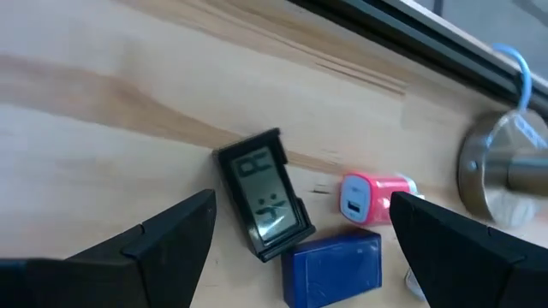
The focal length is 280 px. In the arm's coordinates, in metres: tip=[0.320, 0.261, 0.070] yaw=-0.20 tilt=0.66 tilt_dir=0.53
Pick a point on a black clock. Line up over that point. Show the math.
Black clock: at (263, 192)
Where the gripper would land: (257, 197)
Error right in the picture ≈ 0.003 m
Error up in the picture ≈ 0.002 m
Picture right, in the arm's axes = (cos(yaw), sin(yaw)) = (cos(-0.20), sin(-0.20)) = (0.980, -0.199)
Picture up, in the arm's axes = (-sin(yaw), cos(yaw)) = (0.199, 0.980)
Move = error right × picture right + error up × picture up = 0.003 × (0.980, -0.199) + 0.002 × (0.199, 0.980) = (0.003, 0.001) m
Goal = tip + move = (0.320, 0.261) + (0.003, 0.001) = (0.323, 0.262) m
Distance to move = √(0.003² + 0.001²) = 0.003 m
Lined up before the move (within 0.02 m)? 0.003 < 0.02, so yes
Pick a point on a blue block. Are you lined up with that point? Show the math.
Blue block: at (332, 269)
Where the gripper would land: (257, 197)
Error right in the picture ≈ 0.044 m
Error up in the picture ≈ -0.042 m
Picture right, in the arm's axes = (cos(yaw), sin(yaw)) = (cos(-0.20), sin(-0.20)) = (0.980, -0.199)
Picture up, in the arm's axes = (-sin(yaw), cos(yaw)) = (0.199, 0.980)
Move = error right × picture right + error up × picture up = 0.044 × (0.980, -0.199) + (-0.042) × (0.199, 0.980) = (0.035, -0.050) m
Goal = tip + move = (0.320, 0.261) + (0.035, -0.050) = (0.355, 0.211) m
Distance to move = √(0.035² + (-0.050)²) = 0.061 m
Lined up (within 0.02 m)? 0.061 ≥ 0.02, so no
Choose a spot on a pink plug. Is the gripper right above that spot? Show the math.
Pink plug: at (369, 196)
Where the gripper would land: (257, 197)
Error right in the picture ≈ 0.059 m
Error up in the picture ≈ 0.000 m
Picture right, in the arm's axes = (cos(yaw), sin(yaw)) = (cos(-0.20), sin(-0.20)) = (0.980, -0.199)
Picture up, in the arm's axes = (-sin(yaw), cos(yaw)) = (0.199, 0.980)
Move = error right × picture right + error up × picture up = 0.059 × (0.980, -0.199) + 0.000 × (0.199, 0.980) = (0.058, -0.012) m
Goal = tip + move = (0.320, 0.261) + (0.058, -0.012) = (0.378, 0.249) m
Distance to move = √(0.058² + (-0.012)²) = 0.059 m
Lined up (within 0.02 m)? 0.059 ≥ 0.02, so no
